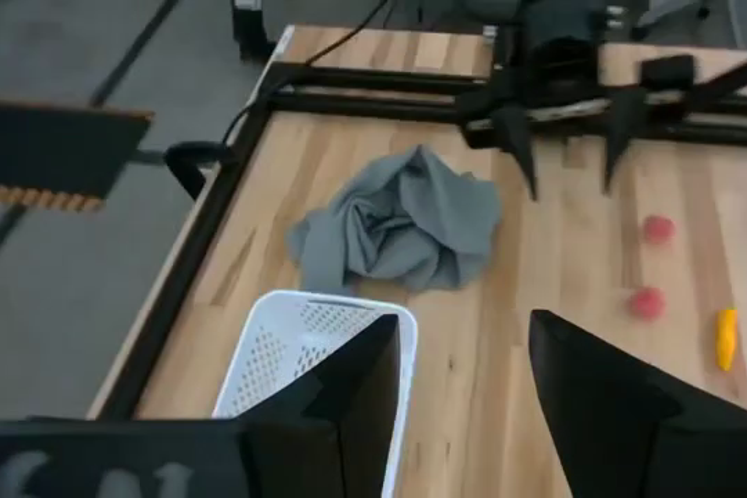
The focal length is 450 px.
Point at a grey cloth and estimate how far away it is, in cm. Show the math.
Location: (403, 228)
Opposite edges: (300, 222), (499, 214)
Span in pixels = √((499 - 300)² + (222 - 214)²) = 199 px
True span ≈ 22.5 cm
Depth = focal length × true span / span in pixels = 450 × 22.5 / 199 = 50.9 cm
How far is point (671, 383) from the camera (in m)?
0.068
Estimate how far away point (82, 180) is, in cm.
178.8
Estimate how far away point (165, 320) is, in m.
0.476
